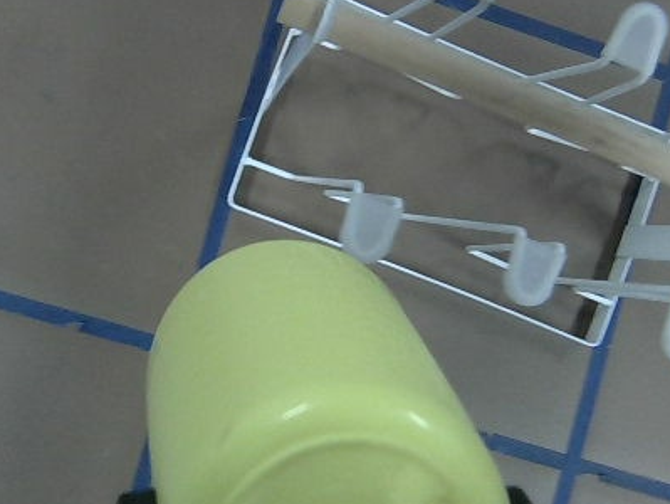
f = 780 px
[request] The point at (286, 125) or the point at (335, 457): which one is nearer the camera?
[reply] point at (335, 457)
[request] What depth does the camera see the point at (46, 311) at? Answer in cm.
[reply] 41.6
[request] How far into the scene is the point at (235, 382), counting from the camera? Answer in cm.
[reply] 13.5
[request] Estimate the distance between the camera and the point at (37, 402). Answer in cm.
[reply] 41.7
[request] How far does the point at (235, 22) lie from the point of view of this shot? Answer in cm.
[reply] 43.2
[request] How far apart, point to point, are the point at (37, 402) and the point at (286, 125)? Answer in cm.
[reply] 20.6
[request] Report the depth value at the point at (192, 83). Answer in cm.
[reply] 42.9
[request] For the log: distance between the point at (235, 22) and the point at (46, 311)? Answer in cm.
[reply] 19.2
